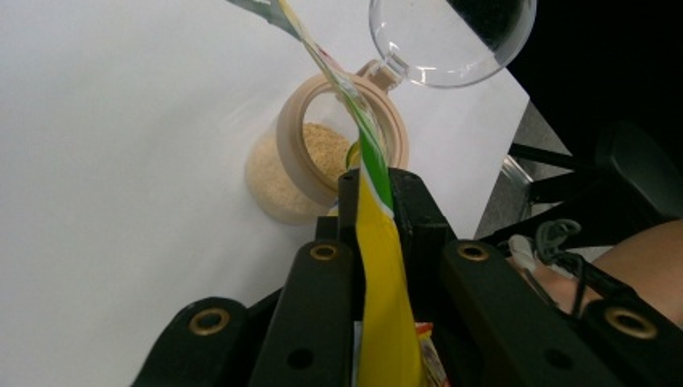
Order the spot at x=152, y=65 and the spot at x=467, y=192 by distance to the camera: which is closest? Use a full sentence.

In the comparison between the spot at x=152, y=65 and the spot at x=467, y=192, the closer to the camera is the spot at x=152, y=65.

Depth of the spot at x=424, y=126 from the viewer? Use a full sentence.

The camera depth at the spot at x=424, y=126 is 35.3 cm.

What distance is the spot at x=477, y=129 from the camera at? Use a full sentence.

From where the picture was taken, the spot at x=477, y=129 is about 38.9 cm away.

